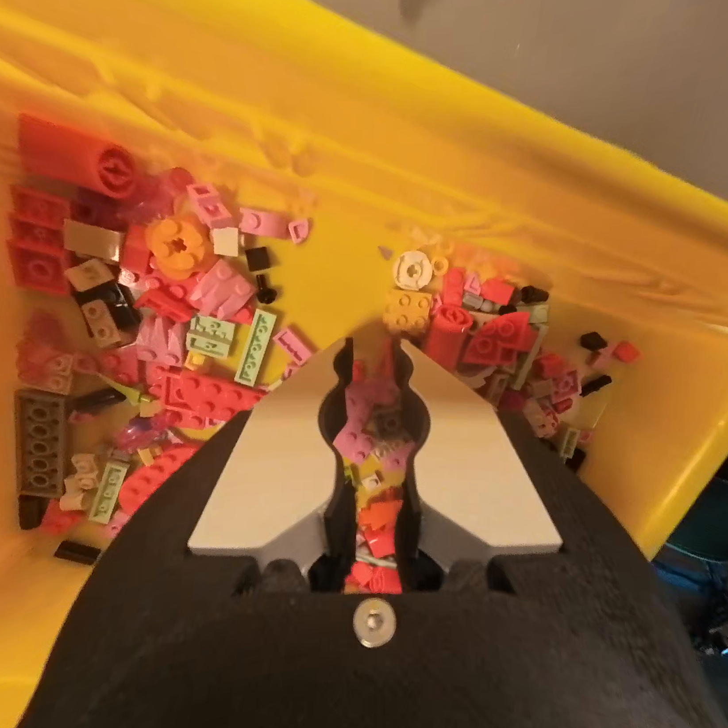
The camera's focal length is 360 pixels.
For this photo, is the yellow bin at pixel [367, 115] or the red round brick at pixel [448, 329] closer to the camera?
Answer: The yellow bin
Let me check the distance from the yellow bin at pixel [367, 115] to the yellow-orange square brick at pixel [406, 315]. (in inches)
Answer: 3.8 in
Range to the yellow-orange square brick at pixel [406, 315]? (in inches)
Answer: 5.7 in
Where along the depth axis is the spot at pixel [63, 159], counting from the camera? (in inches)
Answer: 4.3 in
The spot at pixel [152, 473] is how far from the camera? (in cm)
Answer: 15.4 cm
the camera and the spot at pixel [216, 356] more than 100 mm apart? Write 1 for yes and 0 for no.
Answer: 1
